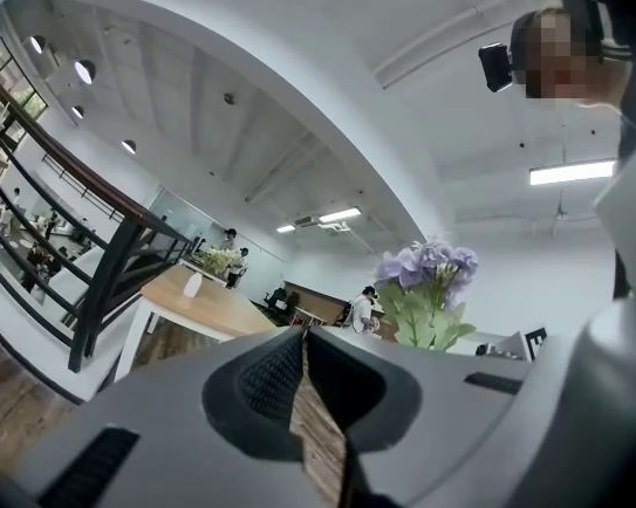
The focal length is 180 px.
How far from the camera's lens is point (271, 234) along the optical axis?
6.64m

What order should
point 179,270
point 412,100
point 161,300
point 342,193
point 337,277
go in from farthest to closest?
point 337,277 > point 342,193 > point 412,100 > point 179,270 > point 161,300

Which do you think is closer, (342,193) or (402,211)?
(402,211)

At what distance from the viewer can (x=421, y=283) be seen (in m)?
0.24

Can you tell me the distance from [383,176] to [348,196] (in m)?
2.46

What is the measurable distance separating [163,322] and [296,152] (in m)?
3.55

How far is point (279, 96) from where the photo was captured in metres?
0.99

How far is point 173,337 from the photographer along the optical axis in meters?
1.44

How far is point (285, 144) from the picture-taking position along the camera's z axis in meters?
3.08

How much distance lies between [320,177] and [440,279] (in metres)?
3.79

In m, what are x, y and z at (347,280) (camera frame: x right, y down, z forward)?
(0.815, 0.735, 4.898)

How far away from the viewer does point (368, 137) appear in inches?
52.54

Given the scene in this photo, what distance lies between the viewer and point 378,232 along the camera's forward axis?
14.538 ft

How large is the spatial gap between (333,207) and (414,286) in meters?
4.39

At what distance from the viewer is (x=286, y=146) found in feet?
10.26

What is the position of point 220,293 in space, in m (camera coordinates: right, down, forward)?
(-0.777, 0.329, 1.288)

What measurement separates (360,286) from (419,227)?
2.93m

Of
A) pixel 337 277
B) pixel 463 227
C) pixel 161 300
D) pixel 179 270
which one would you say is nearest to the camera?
pixel 161 300

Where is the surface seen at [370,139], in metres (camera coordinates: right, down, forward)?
(0.482, -0.990, 1.356)

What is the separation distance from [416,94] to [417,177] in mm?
1018

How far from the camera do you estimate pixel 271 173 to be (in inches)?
163.22

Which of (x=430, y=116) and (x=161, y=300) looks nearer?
(x=161, y=300)

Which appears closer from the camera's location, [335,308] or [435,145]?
[435,145]
